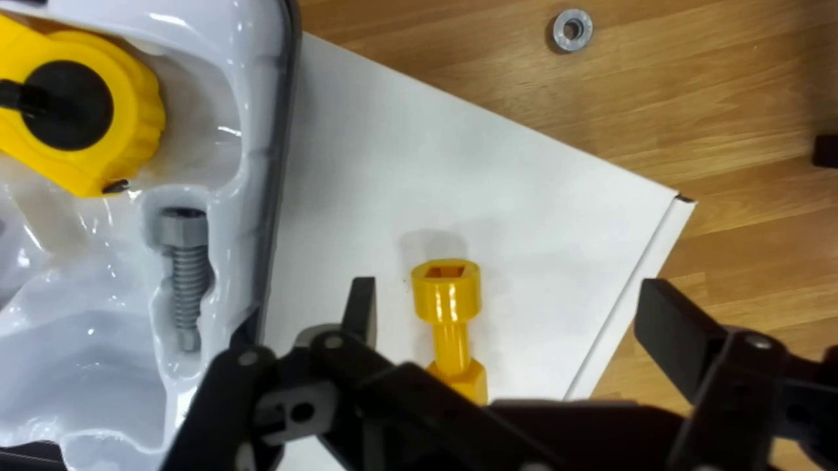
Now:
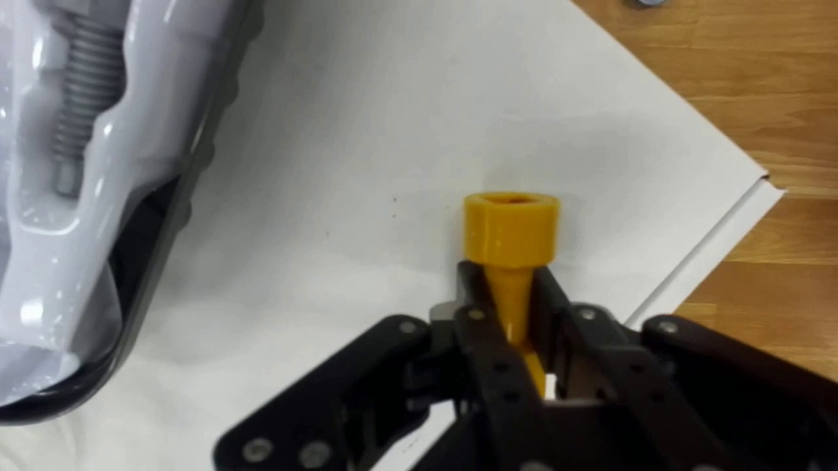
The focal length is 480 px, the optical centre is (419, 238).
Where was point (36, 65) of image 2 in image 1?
[157, 278]
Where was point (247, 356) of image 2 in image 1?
hidden
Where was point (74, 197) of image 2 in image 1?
[197, 351]
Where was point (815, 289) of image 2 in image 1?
[788, 239]
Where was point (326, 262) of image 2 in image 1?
hidden
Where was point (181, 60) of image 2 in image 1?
[241, 251]
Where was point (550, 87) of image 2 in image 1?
[494, 171]
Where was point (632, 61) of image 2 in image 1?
[549, 138]
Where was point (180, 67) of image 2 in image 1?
[241, 255]
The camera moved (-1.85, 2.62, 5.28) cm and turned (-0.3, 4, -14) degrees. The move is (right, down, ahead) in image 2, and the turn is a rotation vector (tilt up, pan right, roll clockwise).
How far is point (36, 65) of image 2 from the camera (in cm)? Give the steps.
Same point in image 1: (157, 278)
Lens distortion: small
Corrected for the turn = (157, 278) rotated by (0.3, -4, 14) degrees = (110, 206)
Parallax in y = 206 - 65 = 141 px
Pixels from centre = 206 - 238 = -32 px
Depth = (focal length · move down - pixels from centre · move ahead) / parallax = (480 · 2.62 - (-32) · 5.28) / 141 = (1257.6 - (-168.96)) / 141 = 1426.56 / 141 = 10.1 cm
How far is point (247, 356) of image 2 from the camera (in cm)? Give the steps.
Same point in image 1: hidden, so can't triangulate
Estimated depth ≈ 18.4 cm
